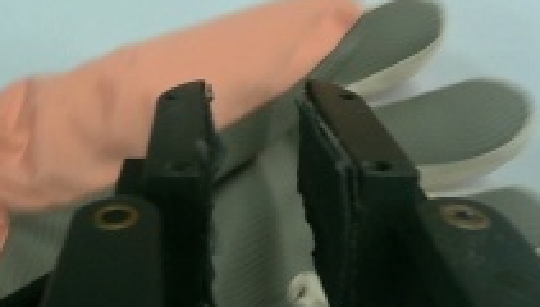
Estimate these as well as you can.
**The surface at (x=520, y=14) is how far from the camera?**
21.3 centimetres

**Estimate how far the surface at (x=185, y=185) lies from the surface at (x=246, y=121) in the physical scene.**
9.0 centimetres

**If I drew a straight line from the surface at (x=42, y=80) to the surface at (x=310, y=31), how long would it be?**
8.9 centimetres

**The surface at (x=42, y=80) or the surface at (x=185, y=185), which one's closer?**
the surface at (x=185, y=185)

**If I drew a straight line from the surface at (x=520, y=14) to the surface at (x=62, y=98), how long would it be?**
16.8 centimetres

